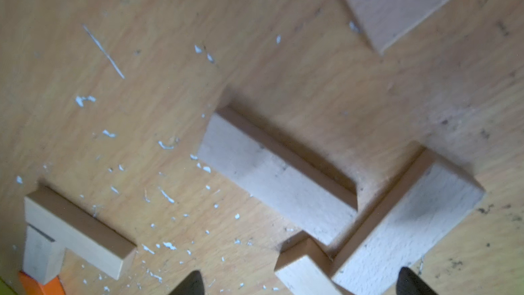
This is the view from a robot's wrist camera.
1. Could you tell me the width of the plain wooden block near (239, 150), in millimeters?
30
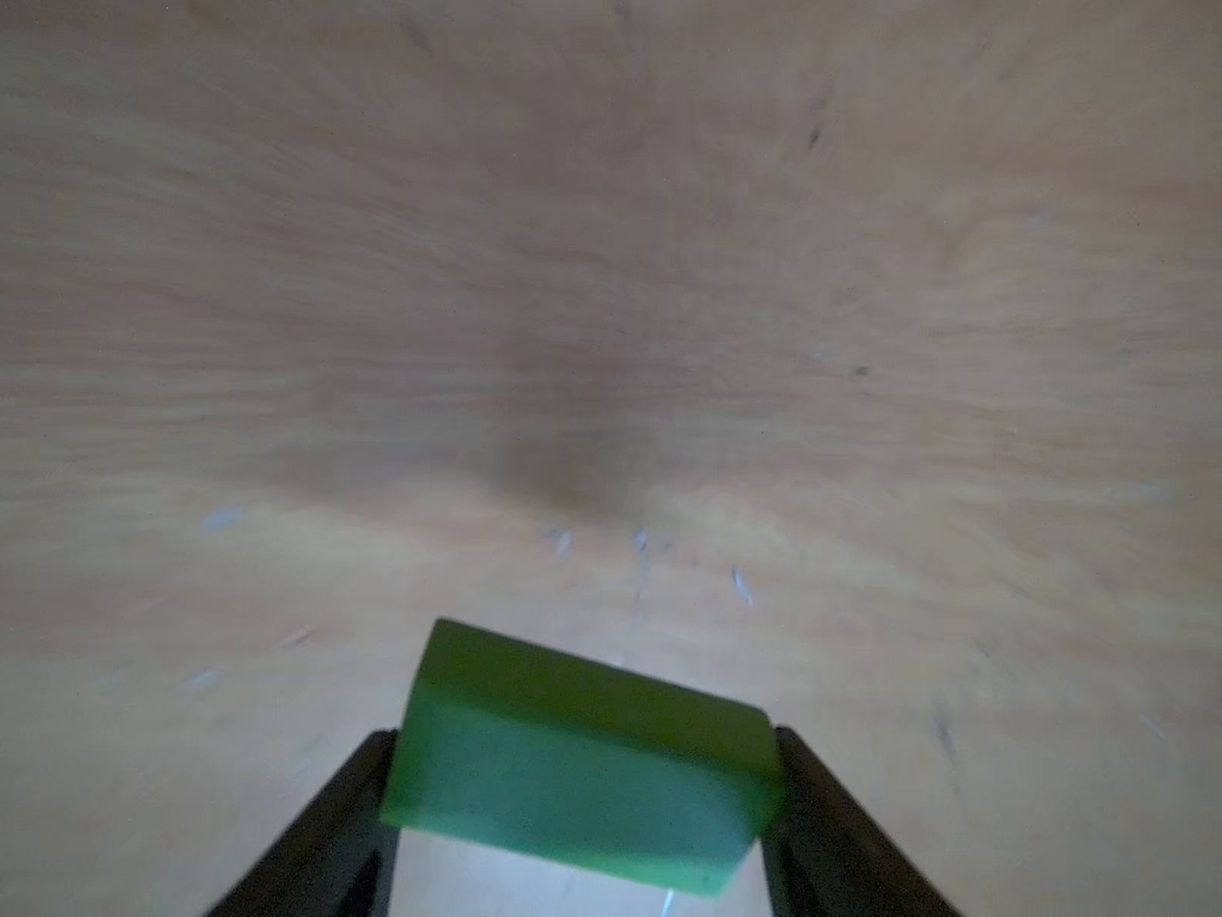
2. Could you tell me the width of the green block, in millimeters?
30
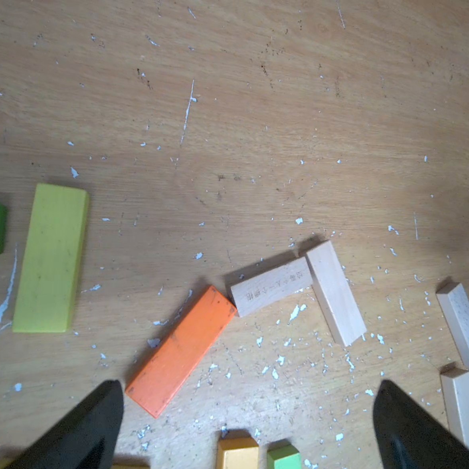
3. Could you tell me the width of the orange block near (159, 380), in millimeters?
29
